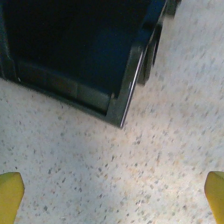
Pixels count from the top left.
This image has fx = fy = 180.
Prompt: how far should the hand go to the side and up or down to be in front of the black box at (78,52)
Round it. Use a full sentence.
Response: Lining the jaws up with the black box at (78,52) requires a translation of 4 cm to the left and 4 cm up.

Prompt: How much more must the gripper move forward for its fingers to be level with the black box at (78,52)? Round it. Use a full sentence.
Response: The remaining forward travel before the fingers are even with the black box at (78,52) is 14 cm.

